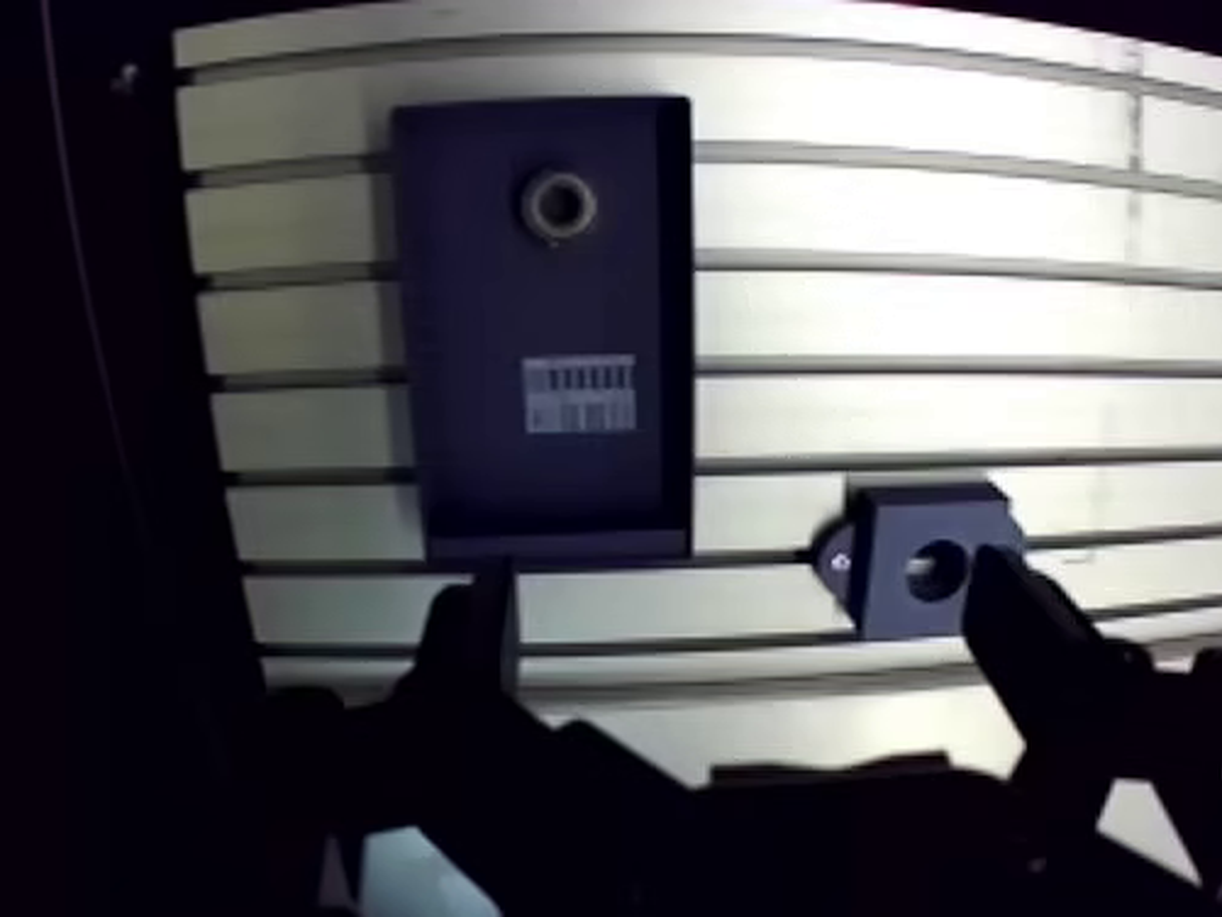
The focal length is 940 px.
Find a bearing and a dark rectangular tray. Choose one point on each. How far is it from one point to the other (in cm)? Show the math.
Bearing: at (567, 206), depth ≈ 39.8 cm
Dark rectangular tray: at (528, 318), depth ≈ 41.8 cm
Gap across the image ≈ 5.0 cm
Depth gap = 41.8 - 39.8 = 2.0 cm
Total distance = √(gap across the image² + depth gap²) = √(5.0² + 2.0²) = 5.4 cm
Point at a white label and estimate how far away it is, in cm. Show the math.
Location: (581, 393)
Edges: (523, 393), (635, 393)
Span in the image = 635 - 523 = 112 px
Actual span ≈ 5.1 cm
Distance from the camera = focal length × actual span / span in the image = 940 × 5.1 / 112 = 42.8 cm
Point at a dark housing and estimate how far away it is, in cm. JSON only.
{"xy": [886, 523], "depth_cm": 43.6}
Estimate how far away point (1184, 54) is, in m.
0.377
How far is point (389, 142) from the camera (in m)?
0.395
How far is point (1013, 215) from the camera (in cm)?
40.9
